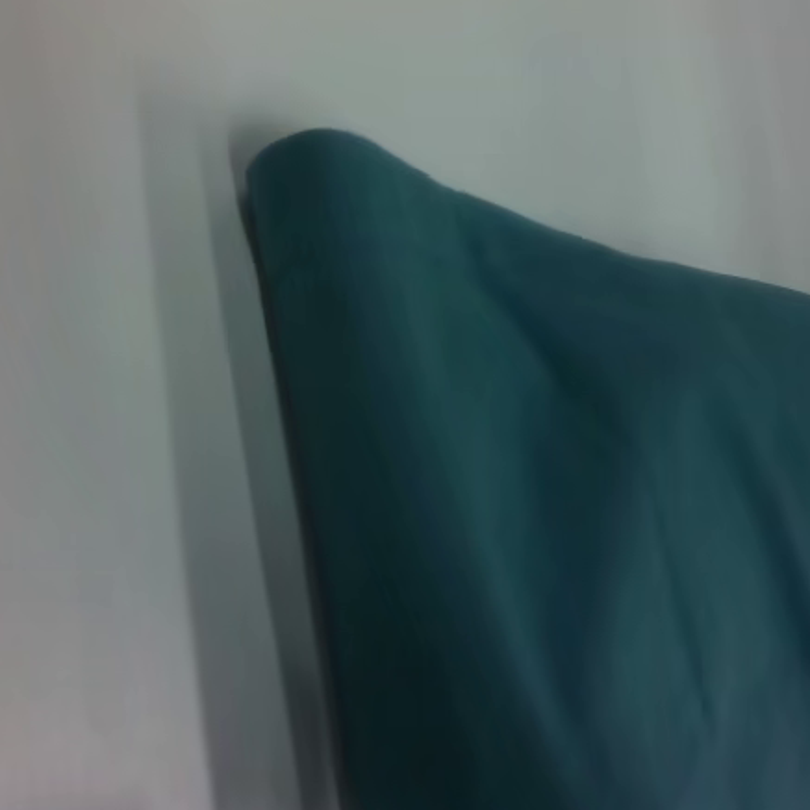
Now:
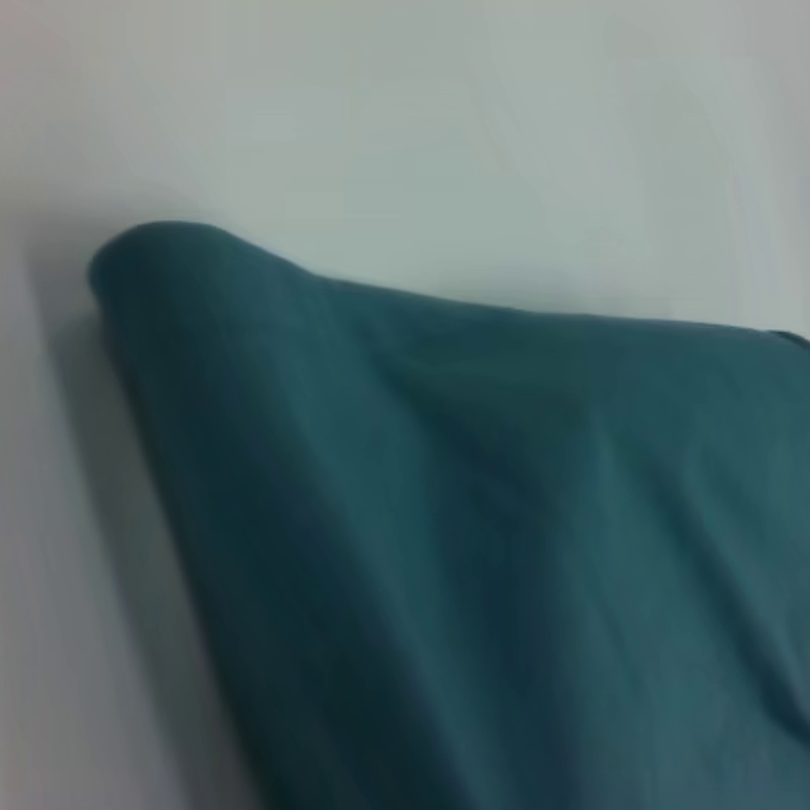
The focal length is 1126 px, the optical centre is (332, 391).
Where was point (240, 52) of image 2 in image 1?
out of view
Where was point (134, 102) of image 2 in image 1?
out of view
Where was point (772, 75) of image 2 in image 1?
out of view
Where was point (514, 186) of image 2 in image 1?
out of view
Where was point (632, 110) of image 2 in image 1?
out of view
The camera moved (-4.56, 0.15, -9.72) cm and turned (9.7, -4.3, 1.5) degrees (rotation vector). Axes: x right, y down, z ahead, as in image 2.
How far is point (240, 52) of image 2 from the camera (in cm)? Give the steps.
In image 1: out of view, so can't triangulate
Depth by eye ≈ 26.7 cm
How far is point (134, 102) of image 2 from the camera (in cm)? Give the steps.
In image 1: out of view, so can't triangulate
Depth by eye ≈ 23.6 cm
